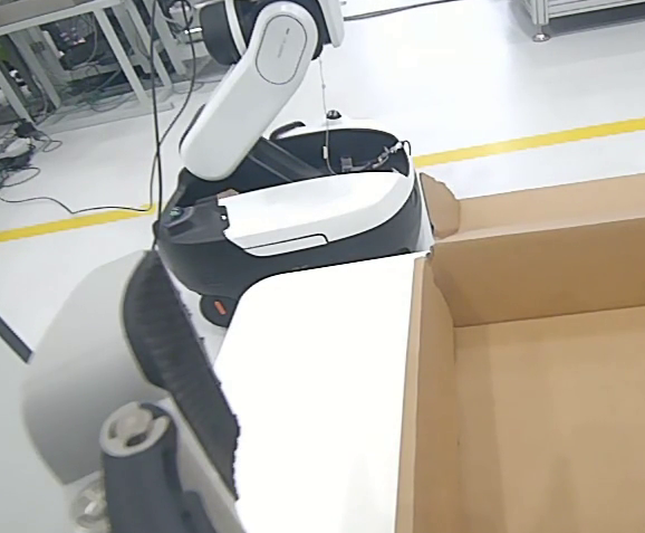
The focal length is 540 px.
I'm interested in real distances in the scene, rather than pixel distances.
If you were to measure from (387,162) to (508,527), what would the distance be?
1375 mm

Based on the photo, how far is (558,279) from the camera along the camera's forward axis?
0.35m

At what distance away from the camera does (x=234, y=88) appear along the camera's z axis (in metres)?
1.32

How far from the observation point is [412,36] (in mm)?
3181

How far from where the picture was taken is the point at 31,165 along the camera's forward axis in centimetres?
317.1

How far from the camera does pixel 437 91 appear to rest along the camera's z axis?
250.2cm

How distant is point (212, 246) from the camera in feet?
4.46

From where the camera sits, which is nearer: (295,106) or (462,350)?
(462,350)

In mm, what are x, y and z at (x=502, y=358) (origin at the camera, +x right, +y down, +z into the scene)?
(120, 62, 343)

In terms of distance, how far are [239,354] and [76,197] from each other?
252.4 centimetres

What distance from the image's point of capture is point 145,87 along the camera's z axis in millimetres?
3690

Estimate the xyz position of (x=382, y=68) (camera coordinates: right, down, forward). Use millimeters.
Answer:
(318, -1067, 2889)

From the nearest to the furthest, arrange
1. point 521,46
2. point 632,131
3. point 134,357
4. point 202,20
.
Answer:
point 134,357, point 202,20, point 632,131, point 521,46

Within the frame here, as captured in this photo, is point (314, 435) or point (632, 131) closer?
point (314, 435)

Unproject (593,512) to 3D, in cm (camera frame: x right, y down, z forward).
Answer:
(13.5, 12.5, 24.4)

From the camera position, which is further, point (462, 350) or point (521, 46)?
point (521, 46)

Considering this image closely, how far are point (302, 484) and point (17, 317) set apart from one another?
6.617 feet

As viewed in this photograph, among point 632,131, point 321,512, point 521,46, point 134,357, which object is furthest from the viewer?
point 521,46

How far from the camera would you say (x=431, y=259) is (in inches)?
14.47

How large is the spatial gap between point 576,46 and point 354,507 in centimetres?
279.3

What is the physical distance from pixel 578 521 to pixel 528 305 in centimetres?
15.5

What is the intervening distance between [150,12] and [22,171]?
4.090ft

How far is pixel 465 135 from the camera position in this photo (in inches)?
83.18
